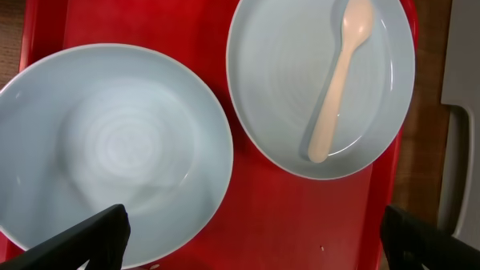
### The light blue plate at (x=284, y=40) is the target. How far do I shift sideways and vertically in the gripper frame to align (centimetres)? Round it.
right: 2; up: 4

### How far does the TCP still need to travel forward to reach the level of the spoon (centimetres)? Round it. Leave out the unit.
18

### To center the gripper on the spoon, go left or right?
right

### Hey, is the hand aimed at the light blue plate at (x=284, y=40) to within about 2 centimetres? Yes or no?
no

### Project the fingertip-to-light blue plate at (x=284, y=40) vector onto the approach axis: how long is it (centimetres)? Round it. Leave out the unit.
15

